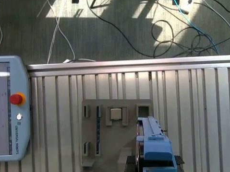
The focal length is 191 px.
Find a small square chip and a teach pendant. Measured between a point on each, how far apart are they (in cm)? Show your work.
Small square chip: pixel (115, 114), depth ≈ 54.8 cm
Teach pendant: pixel (7, 108), depth ≈ 53.0 cm
Difference across the image ≈ 30.3 cm
Depth difference = 54.8 - 53.0 = 1.8 cm
Distance = sqrt(difference across the image^2 + depth difference^2) = sqrt(30.3^2 + 1.8^2) = 30.4 cm
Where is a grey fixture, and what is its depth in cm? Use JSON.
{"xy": [96, 132], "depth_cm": 55.0}
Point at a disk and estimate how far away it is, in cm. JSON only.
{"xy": [149, 129], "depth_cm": 17.7}
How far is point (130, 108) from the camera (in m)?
0.557
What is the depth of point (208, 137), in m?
0.569
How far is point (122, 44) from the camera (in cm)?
141.9
